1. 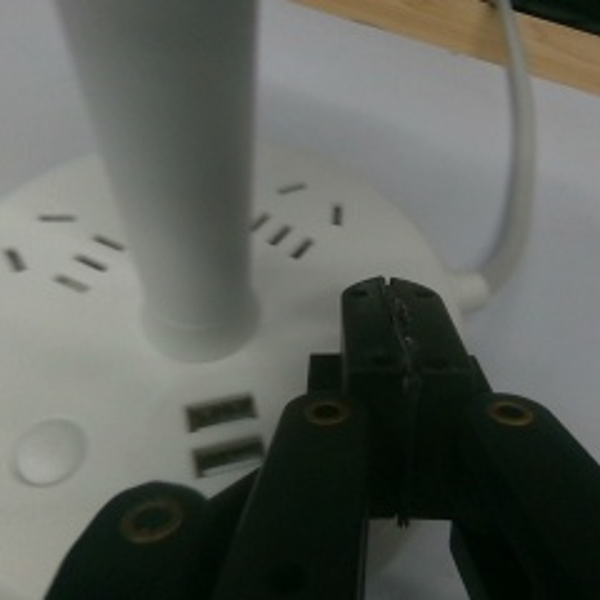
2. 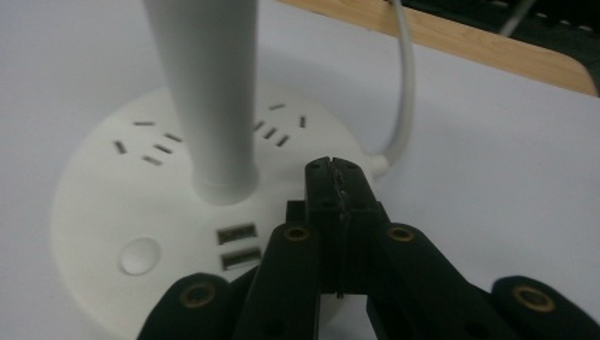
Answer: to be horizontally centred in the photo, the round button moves right.
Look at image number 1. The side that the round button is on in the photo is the left.
